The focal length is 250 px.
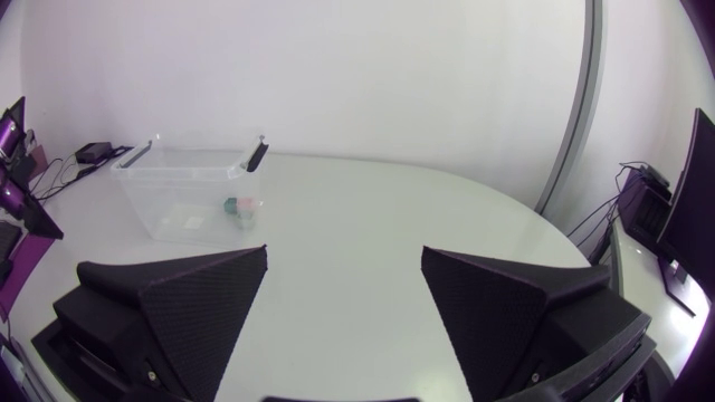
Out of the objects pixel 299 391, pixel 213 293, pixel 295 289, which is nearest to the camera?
pixel 213 293

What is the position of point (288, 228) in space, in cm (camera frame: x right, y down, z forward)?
(-11.6, 8.0, 49.1)

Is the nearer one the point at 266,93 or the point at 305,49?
the point at 305,49

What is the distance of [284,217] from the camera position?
0.521m

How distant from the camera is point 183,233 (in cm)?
42.0

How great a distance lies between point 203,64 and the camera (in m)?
0.641

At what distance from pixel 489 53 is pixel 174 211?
2.854 ft

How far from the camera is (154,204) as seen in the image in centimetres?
36.1

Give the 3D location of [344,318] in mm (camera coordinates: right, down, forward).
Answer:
(-4, 188, 331)

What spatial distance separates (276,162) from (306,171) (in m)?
0.110

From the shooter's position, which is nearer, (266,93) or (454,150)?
(266,93)

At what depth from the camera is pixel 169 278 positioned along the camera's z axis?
0.151ft

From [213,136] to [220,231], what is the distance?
0.502m

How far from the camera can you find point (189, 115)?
734 mm

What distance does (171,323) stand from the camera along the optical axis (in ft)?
0.143

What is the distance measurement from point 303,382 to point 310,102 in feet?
2.218

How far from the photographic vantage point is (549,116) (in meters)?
0.653

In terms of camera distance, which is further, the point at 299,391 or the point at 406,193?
the point at 406,193

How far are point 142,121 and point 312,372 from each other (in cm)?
103.9

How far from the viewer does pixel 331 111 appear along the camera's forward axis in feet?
2.354

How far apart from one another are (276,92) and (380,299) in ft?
2.028

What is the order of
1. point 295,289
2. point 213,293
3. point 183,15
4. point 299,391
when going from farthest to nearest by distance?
1. point 183,15
2. point 295,289
3. point 299,391
4. point 213,293

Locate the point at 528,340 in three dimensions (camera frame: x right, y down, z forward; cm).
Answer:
(4.2, 3.5, 3.9)
